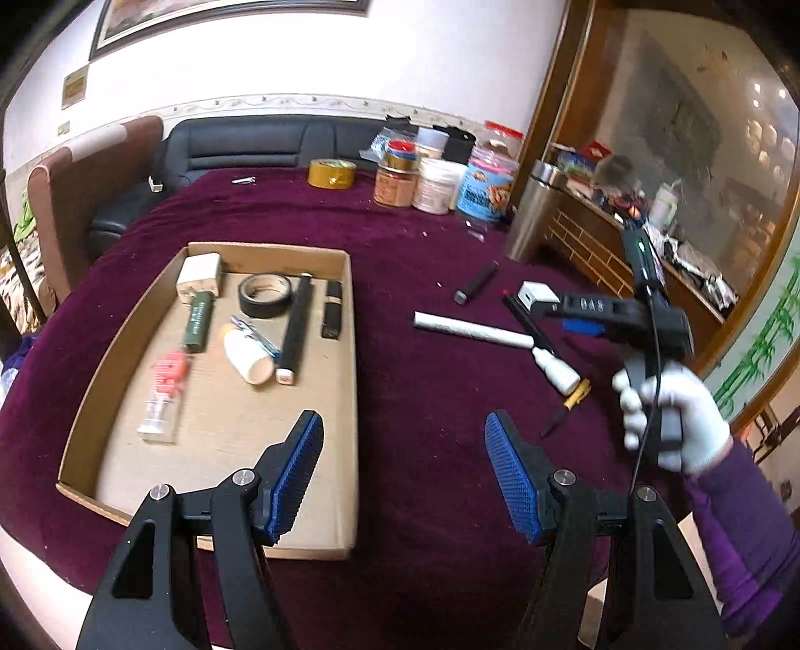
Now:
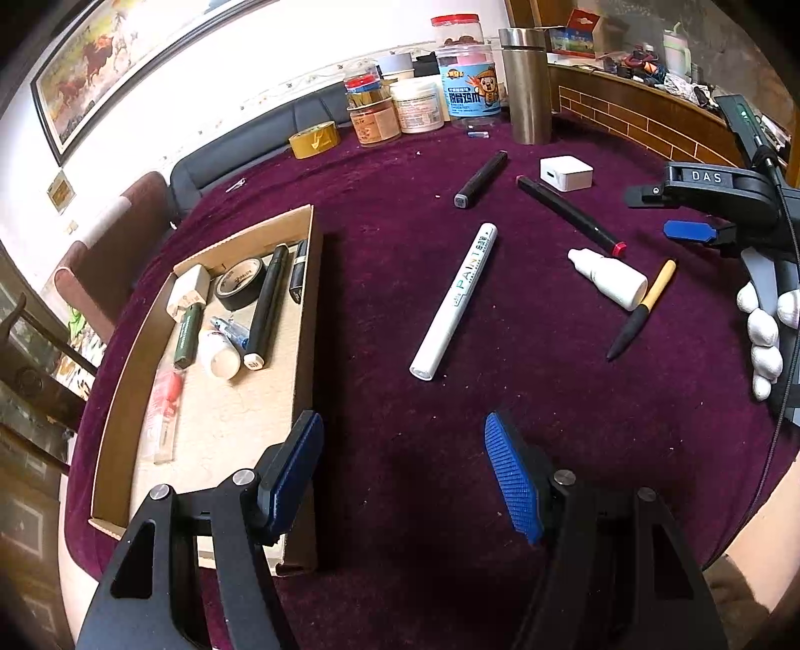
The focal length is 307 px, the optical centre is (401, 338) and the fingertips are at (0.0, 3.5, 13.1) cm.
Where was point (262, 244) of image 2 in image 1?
[286, 265]
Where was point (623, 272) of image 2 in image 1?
[566, 369]
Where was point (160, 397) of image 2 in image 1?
[165, 375]
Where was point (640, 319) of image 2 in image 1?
[564, 412]
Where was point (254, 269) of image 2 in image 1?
[281, 287]
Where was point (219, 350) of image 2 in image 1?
[260, 357]
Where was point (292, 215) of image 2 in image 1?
[328, 254]
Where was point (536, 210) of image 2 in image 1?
[511, 322]
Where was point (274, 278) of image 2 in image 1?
[302, 305]
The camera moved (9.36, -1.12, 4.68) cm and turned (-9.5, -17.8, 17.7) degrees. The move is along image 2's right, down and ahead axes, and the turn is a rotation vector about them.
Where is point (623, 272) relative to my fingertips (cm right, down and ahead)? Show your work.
Match in image 1: (566, 369)
Lens distortion: too large to triangulate
Estimated depth ≈ 15.9 cm
Right of the camera ≈ 14.5 cm
Down from the camera ≈ -4.3 cm
Offset = (right, down, depth) - fingertips = (14.5, -4.3, 15.9) - (0.0, 3.5, 13.1) = (14.5, -7.8, 2.8) cm
Between the fingers? no
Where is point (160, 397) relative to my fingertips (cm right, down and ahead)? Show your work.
Match in image 1: (165, 375)
Lens distortion: too large to triangulate
Estimated depth ≈ 19.4 cm
Right of the camera ≈ -20.0 cm
Down from the camera ≈ 4.9 cm
Offset = (right, down, depth) - fingertips = (-20.0, 4.9, 19.4) - (0.0, 3.5, 13.1) = (-20.0, 1.4, 6.3) cm
Between the fingers? no
